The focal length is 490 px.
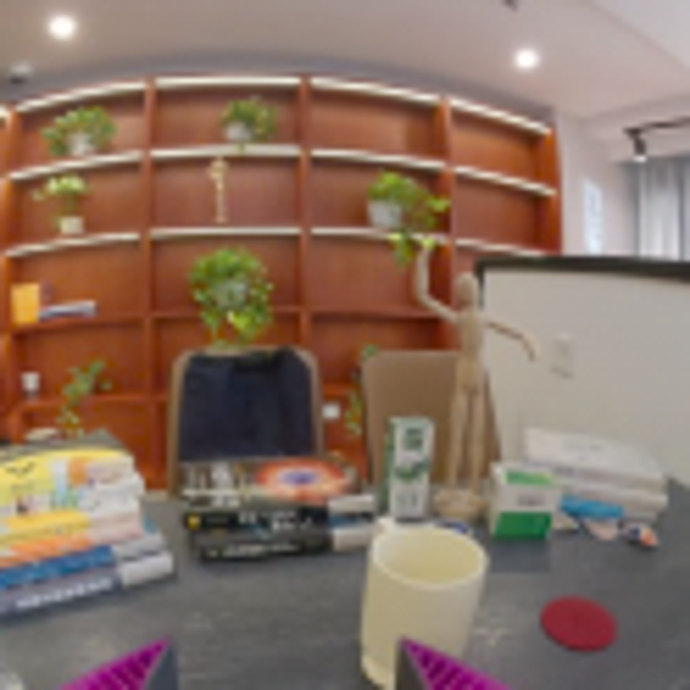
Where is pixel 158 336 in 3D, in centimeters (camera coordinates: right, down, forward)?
(-97.8, -7.2, 246.5)

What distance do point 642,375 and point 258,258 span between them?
202.8cm

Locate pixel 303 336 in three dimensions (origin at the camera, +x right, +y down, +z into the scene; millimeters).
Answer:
(-210, -47, 2500)

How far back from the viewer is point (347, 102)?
2594mm

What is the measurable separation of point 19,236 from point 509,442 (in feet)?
8.50

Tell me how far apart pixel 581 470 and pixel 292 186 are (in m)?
2.25

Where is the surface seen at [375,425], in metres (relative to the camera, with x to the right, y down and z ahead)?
(0.079, 0.201, 1.227)

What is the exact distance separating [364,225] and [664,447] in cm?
208.6

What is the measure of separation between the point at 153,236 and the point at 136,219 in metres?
0.19

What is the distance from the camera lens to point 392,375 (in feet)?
4.15

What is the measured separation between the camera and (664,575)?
0.47 metres

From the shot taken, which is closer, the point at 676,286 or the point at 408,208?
the point at 676,286

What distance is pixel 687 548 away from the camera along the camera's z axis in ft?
1.74

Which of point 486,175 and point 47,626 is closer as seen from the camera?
point 47,626

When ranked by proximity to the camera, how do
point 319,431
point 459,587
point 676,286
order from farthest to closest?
point 319,431 → point 676,286 → point 459,587

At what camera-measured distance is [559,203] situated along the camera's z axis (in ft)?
8.84

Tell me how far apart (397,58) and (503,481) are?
2.49 meters

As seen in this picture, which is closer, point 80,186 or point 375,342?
point 80,186

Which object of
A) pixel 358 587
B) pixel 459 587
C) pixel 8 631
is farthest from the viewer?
pixel 358 587

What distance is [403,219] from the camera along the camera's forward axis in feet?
8.26

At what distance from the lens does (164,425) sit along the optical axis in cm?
247.0

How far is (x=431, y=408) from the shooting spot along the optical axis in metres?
1.31

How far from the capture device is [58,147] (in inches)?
83.63
